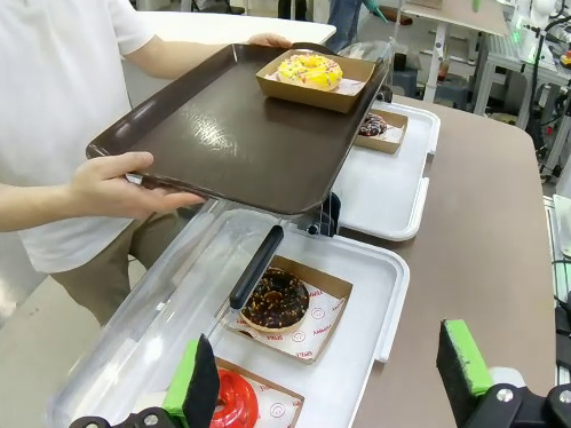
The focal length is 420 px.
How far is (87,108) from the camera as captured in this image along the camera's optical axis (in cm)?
57.2

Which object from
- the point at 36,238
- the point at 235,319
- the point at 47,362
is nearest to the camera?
the point at 235,319

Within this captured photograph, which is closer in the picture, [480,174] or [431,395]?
[431,395]

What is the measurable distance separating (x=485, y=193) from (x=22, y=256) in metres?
1.83

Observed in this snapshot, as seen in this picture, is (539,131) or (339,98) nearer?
(339,98)

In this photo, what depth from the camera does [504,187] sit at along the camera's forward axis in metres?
0.77

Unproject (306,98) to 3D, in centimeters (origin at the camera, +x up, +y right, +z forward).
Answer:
(16.5, 2.9, 58.1)

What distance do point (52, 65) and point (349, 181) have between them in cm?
53.6

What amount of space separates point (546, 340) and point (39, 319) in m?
1.61

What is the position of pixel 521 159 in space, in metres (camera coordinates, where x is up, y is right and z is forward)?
(0.127, 0.546, 0.850)

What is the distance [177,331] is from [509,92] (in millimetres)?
2920

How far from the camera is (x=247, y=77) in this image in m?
0.68

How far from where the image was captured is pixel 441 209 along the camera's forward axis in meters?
0.71

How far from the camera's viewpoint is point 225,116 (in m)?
0.58

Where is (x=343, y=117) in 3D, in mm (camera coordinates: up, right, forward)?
(136, 82, 571)

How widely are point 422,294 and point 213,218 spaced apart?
0.34 m

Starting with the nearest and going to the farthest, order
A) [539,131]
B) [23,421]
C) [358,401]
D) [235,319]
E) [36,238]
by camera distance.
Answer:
[358,401] → [235,319] → [36,238] → [23,421] → [539,131]

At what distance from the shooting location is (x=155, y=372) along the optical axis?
1.495ft

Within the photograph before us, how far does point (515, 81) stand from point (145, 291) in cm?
292.6

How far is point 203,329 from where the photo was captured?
1.652ft

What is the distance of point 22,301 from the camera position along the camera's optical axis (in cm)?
144.0

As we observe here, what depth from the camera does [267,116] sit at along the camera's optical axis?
574 millimetres
